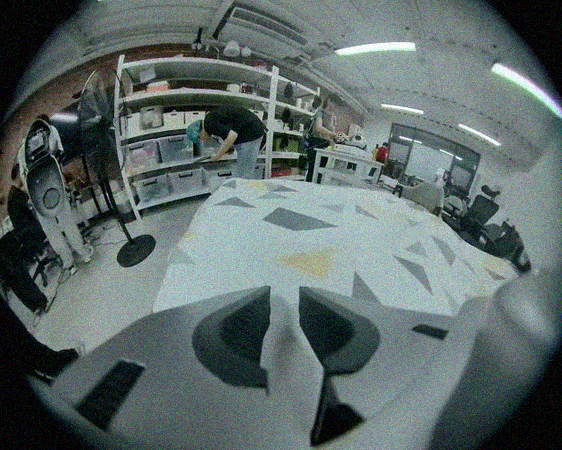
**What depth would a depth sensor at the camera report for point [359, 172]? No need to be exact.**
108 cm

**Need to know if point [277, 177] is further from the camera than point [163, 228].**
yes

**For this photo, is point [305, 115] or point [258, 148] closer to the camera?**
point [258, 148]

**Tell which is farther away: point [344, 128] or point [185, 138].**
point [344, 128]

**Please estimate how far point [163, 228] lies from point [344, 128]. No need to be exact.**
533 cm

